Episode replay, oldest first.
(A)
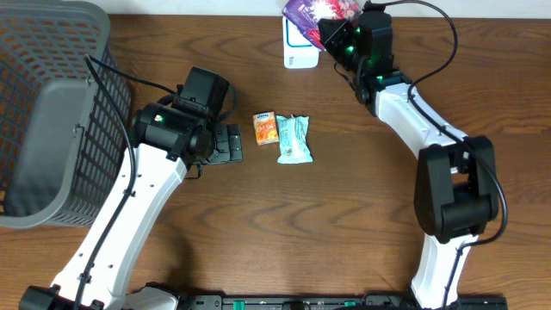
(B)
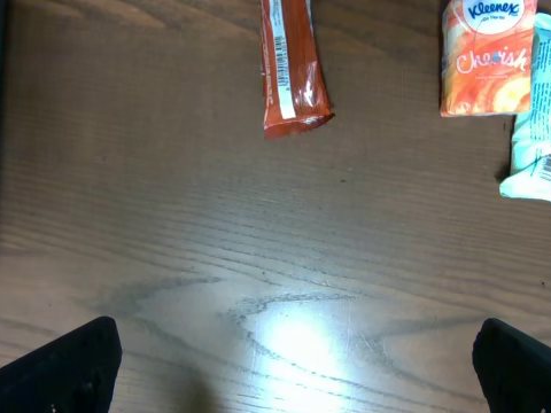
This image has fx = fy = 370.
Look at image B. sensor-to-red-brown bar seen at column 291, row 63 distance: 24.9 cm
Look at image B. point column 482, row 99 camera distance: 23.7 cm
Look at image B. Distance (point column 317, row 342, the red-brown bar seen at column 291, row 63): 21.5 cm
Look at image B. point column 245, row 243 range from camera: 29.5 cm
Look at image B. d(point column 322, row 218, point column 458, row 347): 15.4 cm
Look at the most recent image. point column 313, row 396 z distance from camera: 31.1 cm
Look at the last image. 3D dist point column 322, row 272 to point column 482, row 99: 16.7 cm
